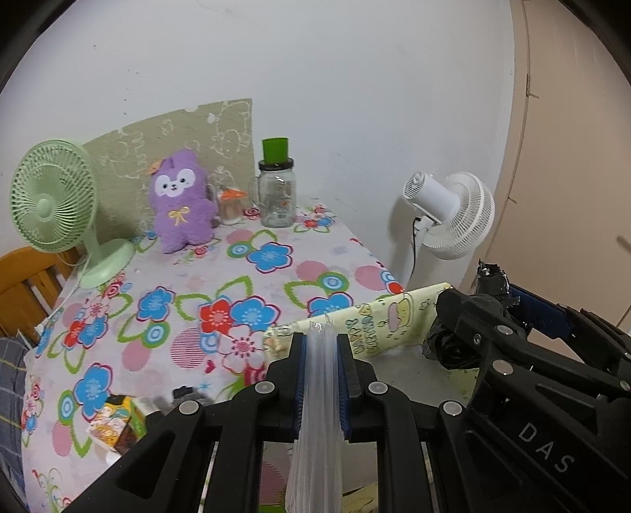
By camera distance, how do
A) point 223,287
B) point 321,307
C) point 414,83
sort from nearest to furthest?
1. point 321,307
2. point 223,287
3. point 414,83

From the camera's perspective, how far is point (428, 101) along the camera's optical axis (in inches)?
24.08

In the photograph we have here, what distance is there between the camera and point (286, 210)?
19.64 inches

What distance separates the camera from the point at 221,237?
1.620 feet

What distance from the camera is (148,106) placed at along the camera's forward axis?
0.380m

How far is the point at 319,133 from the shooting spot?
0.582 m

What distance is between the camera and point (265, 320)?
12.48 inches

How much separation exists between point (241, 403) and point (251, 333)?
253 millimetres

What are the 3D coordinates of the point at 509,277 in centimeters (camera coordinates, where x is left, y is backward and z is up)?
(-90.7, -89.1, -7.7)

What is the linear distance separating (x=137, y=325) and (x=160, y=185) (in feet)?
0.947

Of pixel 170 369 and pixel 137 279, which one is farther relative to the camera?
pixel 137 279

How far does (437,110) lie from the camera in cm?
63.8

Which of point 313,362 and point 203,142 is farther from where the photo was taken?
point 203,142

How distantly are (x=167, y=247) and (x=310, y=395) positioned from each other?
472 mm

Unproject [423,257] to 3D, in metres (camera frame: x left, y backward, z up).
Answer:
(-0.495, -1.057, 0.003)

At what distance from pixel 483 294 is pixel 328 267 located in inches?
11.95

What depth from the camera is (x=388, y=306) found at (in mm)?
215

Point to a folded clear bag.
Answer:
[319,429]
